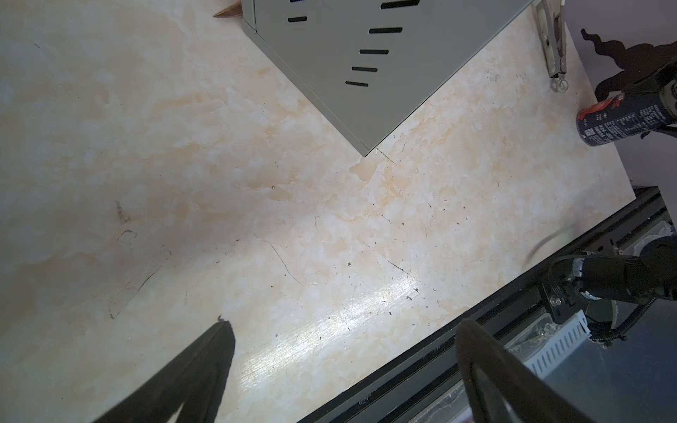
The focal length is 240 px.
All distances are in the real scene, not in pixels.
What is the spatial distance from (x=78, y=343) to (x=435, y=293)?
0.37m

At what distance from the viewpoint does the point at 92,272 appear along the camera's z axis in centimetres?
21.7

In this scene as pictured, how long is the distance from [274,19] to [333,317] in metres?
0.30

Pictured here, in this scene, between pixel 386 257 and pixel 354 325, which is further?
pixel 386 257

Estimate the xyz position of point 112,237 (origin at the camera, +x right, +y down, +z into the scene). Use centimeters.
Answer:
(-21.9, 3.3, 22.5)

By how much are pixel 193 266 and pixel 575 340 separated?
0.55 metres

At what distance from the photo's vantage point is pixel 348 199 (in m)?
0.30

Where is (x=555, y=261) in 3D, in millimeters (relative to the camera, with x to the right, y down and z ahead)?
(339, 90, 377)

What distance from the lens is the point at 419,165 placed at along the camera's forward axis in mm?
337

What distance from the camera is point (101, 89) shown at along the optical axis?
239 millimetres

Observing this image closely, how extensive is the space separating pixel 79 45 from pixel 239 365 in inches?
13.52

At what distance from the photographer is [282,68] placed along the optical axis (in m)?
0.29

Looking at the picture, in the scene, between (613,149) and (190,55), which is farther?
(613,149)

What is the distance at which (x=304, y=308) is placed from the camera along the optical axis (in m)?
0.27

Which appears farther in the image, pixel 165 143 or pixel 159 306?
pixel 165 143

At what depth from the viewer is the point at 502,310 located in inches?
13.43

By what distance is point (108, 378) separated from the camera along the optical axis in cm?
21.0

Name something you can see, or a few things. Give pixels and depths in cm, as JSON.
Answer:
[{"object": "dark-labelled can", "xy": [622, 121], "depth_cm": 39.8}]
